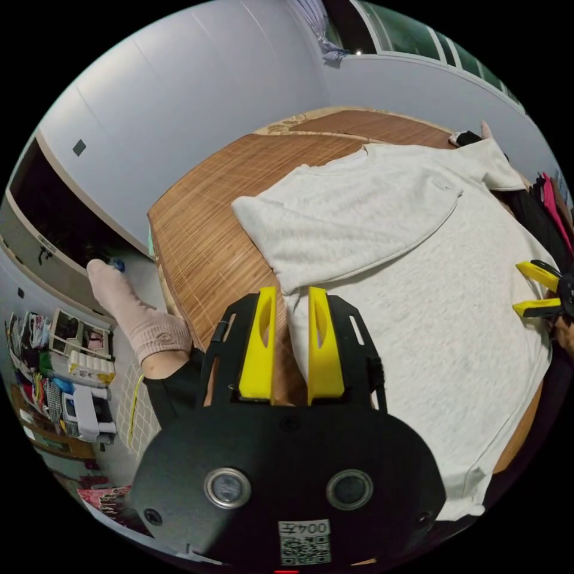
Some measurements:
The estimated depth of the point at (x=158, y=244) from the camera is 0.535 m.
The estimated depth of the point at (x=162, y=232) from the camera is 0.559 m.
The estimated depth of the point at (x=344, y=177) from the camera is 0.385 m.
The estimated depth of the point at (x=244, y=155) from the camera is 0.691 m.
